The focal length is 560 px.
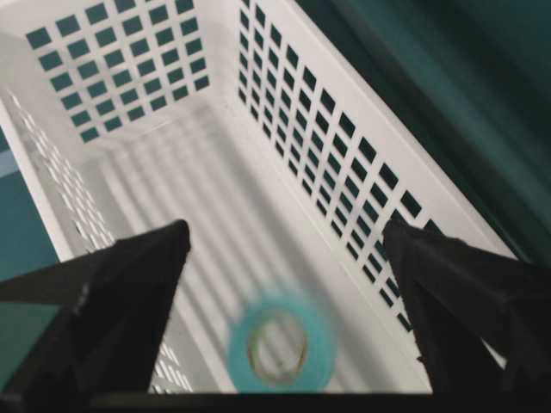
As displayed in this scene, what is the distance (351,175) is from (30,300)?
198mm

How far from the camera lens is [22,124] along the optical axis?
0.247 metres

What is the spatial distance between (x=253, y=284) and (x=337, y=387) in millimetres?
74

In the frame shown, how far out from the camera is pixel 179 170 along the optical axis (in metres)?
0.358

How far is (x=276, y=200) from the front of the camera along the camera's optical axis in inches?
13.71

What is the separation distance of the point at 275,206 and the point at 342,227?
0.178 feet

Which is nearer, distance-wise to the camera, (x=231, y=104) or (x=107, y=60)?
(x=107, y=60)

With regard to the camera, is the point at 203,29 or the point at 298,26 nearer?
the point at 298,26

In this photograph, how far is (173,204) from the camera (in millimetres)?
347

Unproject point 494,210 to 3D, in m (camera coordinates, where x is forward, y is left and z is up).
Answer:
(0.336, -0.134, 0.003)

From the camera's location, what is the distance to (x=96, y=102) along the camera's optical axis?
327 millimetres

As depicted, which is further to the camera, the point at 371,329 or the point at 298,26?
the point at 371,329

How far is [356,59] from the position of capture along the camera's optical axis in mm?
389

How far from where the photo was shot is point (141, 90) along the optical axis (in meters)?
0.339

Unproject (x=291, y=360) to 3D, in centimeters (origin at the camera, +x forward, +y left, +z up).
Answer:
(30.3, -1.0, -7.9)

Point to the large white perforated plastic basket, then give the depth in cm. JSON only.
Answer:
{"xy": [215, 111], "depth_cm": 37.7}

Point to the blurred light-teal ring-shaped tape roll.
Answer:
(281, 348)

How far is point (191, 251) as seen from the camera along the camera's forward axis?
333 mm

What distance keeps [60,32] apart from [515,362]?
0.885ft
